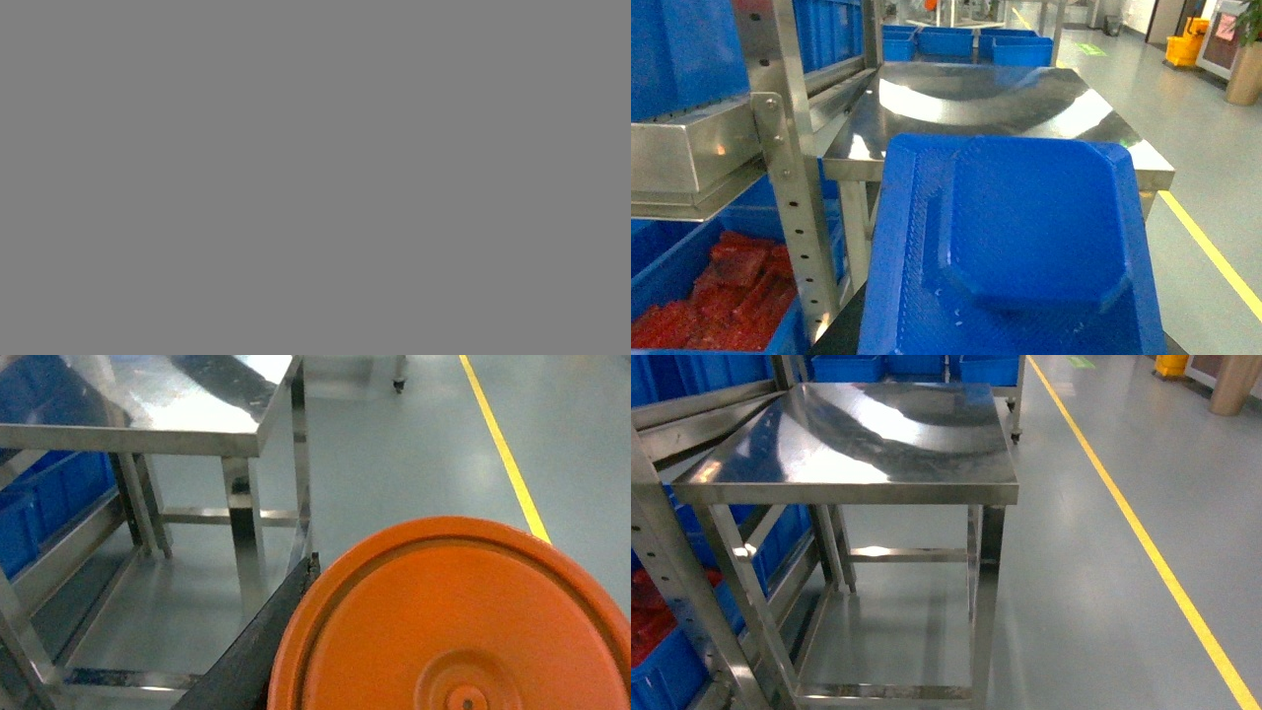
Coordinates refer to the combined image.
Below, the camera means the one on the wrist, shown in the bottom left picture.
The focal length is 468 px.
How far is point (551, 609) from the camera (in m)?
0.065
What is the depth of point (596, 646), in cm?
6.7
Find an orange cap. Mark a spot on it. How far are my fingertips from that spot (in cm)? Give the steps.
Where the fingertips would meet: at (402, 570), depth ≈ 10.1 cm
Orange cap: at (467, 641), depth ≈ 6.5 cm
Forward = object depth - fingertip depth = 6.5 - 10.1 = -3.6 cm
Right of the fingertips ≈ 0.6 cm
Down from the fingertips ≈ 0.2 cm
Distance = √(forward² + right² + down²) = √((-3.6)² + 0.6² + 0.2²) = 3.7 cm
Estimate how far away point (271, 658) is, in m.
0.068
